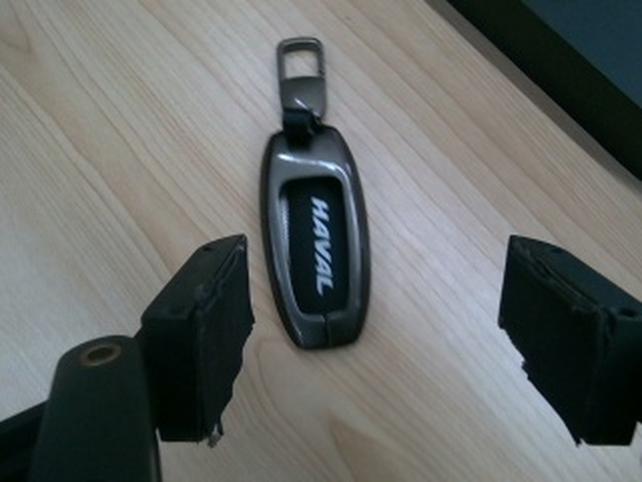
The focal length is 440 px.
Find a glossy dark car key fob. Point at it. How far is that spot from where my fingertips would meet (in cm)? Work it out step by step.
Where the fingertips would meet: pixel (372, 266), depth ≈ 11.2 cm
Glossy dark car key fob: pixel (313, 207), depth ≈ 16.9 cm
Ahead = object depth - fingertip depth = 16.9 - 11.2 = 5.7 cm
Right of the fingertips ≈ -1.8 cm
Down from the fingertips ≈ -1.9 cm
Distance = sqrt(ahead^2 + right^2 + down^2) = sqrt(5.7^2 + (-1.8)^2 + (-1.9)^2) = 6.3 cm
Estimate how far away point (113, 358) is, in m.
0.064
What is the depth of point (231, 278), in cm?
8.3
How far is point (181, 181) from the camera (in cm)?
18.8
